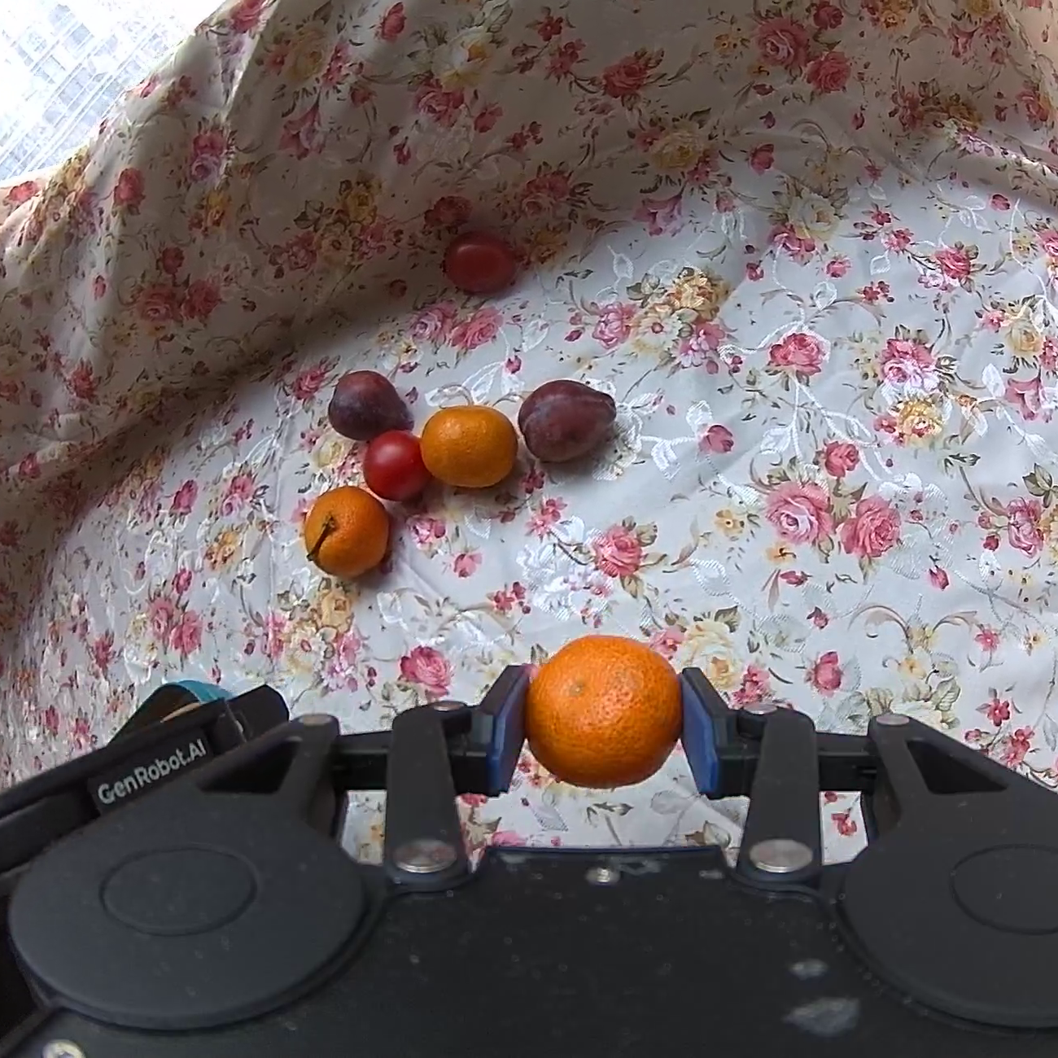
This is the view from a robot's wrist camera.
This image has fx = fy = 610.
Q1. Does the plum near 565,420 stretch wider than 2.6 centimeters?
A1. yes

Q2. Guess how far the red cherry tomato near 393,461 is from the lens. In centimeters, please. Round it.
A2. From the viewpoint of this photo, the red cherry tomato near 393,461 is 27 centimeters away.

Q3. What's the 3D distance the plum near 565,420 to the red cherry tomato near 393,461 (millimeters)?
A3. Straight-line distance, the plum near 565,420 to the red cherry tomato near 393,461: 85 millimeters.

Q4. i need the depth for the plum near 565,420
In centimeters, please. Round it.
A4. The distance between the lens and the plum near 565,420 is 26 centimeters.

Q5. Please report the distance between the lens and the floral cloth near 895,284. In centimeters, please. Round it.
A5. From where the picture was taken, the floral cloth near 895,284 is about 27 centimeters away.

